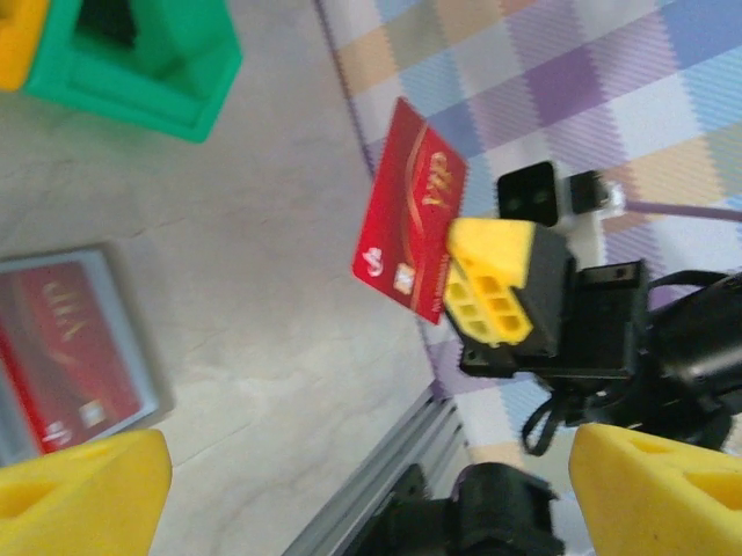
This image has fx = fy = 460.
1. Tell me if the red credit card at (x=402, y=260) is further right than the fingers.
Yes.
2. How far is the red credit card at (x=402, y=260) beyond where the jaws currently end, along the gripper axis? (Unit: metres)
0.098m.
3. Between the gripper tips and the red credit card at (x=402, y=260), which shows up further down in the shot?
The gripper tips.
